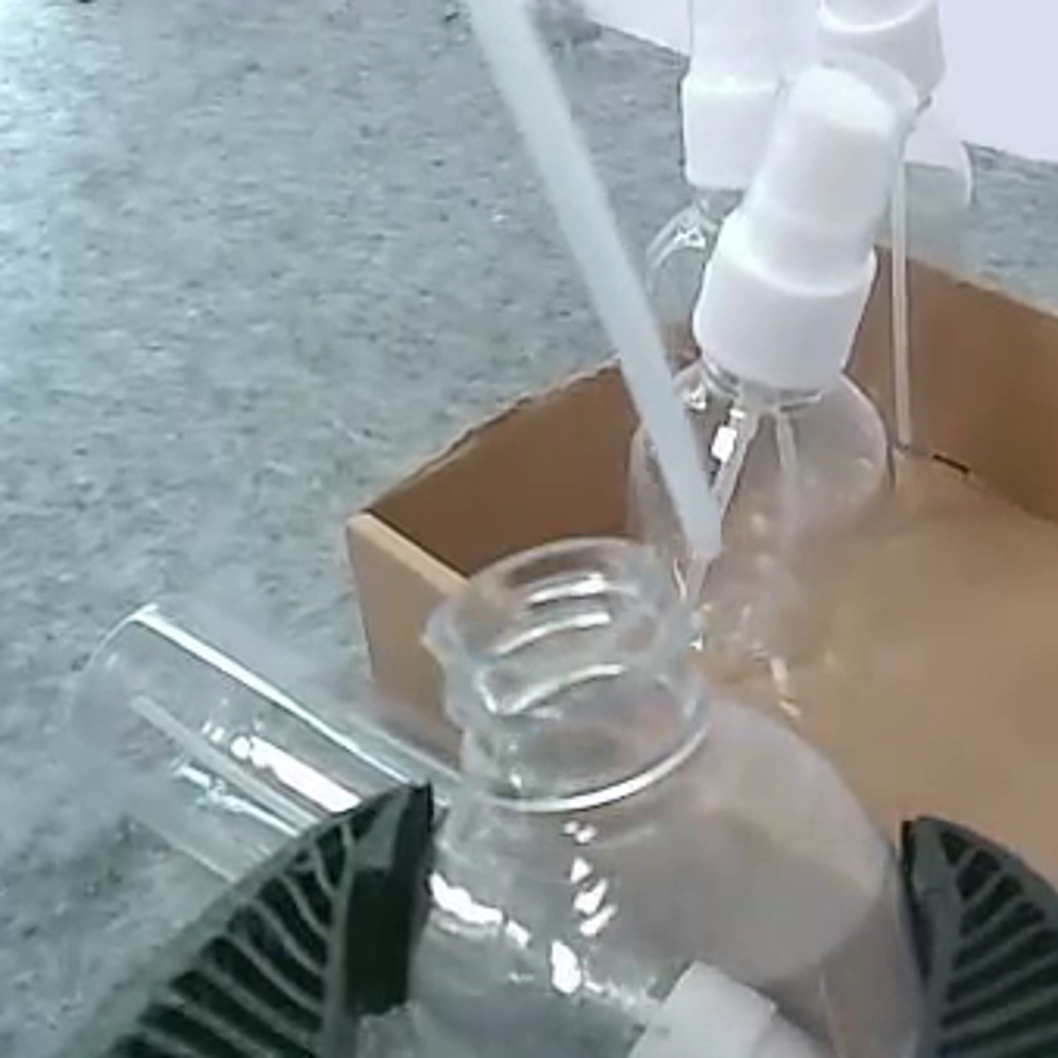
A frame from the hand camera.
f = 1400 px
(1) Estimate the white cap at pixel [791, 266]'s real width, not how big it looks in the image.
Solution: 0.019 m
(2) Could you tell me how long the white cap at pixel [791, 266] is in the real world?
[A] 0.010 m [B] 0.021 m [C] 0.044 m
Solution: [C]
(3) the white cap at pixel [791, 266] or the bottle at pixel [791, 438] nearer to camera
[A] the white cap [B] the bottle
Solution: [A]
